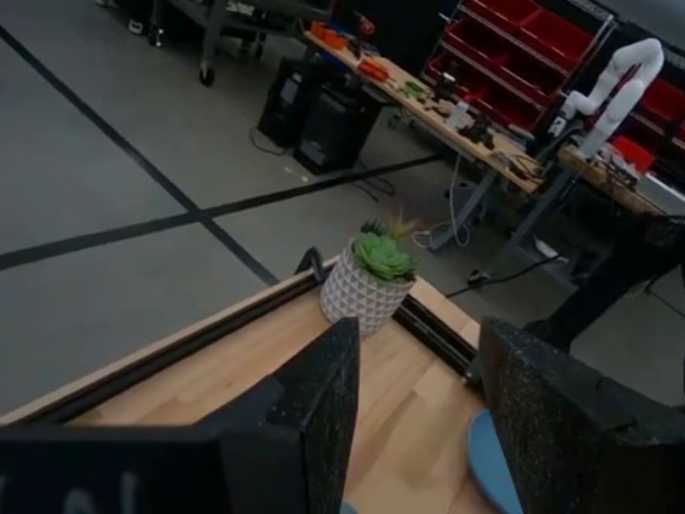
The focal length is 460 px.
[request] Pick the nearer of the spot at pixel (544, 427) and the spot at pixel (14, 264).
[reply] spot at pixel (544, 427)
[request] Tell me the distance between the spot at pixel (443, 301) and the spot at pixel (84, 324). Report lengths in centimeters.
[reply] 126
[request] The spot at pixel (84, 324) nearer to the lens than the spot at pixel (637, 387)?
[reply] yes
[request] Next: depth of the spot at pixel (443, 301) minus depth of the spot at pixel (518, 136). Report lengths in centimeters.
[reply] -275
